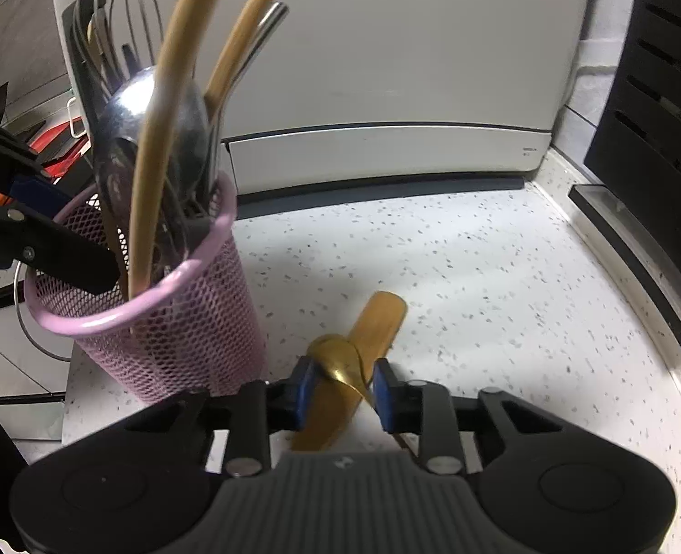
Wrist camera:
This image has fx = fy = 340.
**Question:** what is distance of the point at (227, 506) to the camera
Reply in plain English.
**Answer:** The camera depth at the point at (227, 506) is 43 mm.

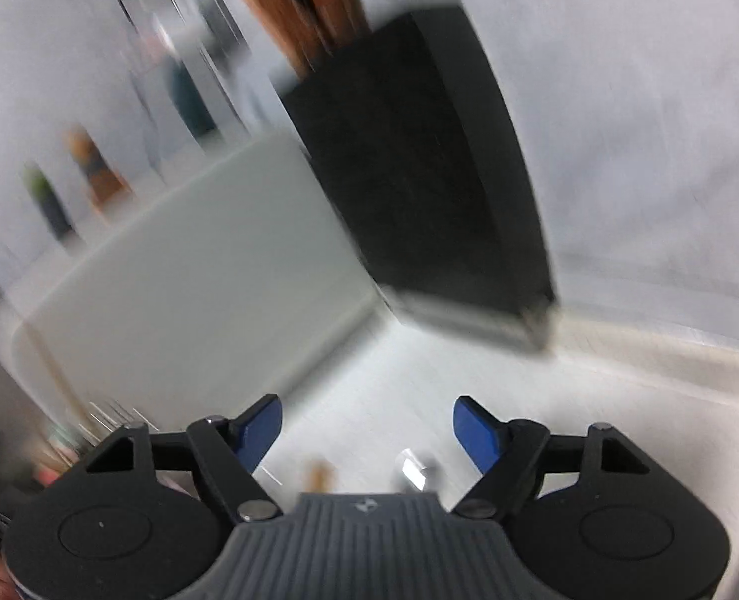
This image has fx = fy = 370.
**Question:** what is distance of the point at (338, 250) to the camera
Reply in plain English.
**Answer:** The camera depth at the point at (338, 250) is 409 mm.

